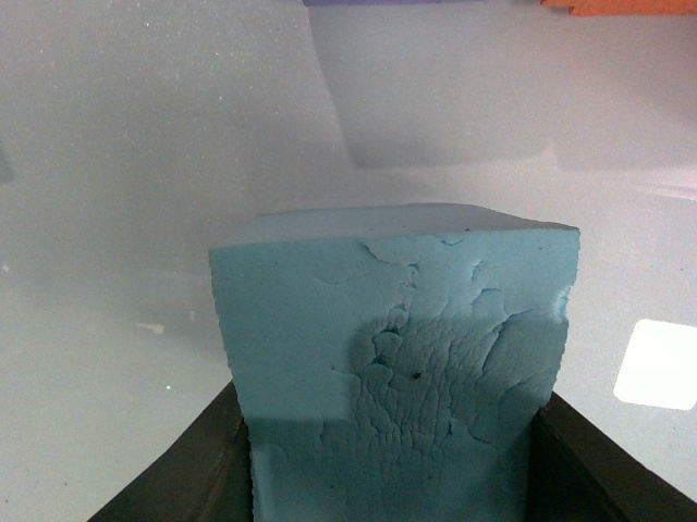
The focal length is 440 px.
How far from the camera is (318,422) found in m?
0.07

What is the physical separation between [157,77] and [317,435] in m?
0.13

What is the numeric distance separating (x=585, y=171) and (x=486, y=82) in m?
0.05

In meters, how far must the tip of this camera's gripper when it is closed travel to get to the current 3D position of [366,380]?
0.03

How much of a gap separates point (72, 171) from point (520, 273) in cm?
14.7

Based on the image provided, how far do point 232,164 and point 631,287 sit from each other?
0.498ft

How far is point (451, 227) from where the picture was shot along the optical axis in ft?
0.24

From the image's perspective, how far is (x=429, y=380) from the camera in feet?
0.24

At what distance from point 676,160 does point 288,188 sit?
138mm

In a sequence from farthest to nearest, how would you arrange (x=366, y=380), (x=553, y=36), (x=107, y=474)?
(x=107, y=474) > (x=553, y=36) > (x=366, y=380)

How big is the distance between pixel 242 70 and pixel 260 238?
9.5cm

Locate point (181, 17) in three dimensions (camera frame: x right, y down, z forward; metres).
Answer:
(-0.054, -0.080, 0.139)

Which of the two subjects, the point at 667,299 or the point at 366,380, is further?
the point at 667,299

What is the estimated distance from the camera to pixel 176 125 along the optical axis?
0.475ft

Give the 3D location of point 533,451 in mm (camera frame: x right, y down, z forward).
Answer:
(34, 34, 79)

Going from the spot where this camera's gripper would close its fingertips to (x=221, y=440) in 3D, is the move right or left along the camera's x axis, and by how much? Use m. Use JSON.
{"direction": "left", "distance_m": 0.028}

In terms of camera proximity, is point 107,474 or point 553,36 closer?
point 553,36

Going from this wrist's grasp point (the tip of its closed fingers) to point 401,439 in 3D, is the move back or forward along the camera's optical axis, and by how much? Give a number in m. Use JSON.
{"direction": "back", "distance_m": 0.024}

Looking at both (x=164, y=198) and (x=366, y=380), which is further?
(x=164, y=198)

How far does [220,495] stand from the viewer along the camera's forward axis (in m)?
0.06

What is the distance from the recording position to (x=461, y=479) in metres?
0.08

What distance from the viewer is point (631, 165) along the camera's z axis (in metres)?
0.15

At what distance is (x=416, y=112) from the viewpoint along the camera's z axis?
14.6 centimetres

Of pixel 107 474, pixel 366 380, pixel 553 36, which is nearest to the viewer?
pixel 366 380

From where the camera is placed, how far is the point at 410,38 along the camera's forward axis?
142 mm

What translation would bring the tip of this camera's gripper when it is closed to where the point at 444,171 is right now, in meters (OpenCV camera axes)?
(0.025, -0.055, 0.050)

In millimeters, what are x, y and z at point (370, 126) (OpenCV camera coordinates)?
(7, -47, 147)
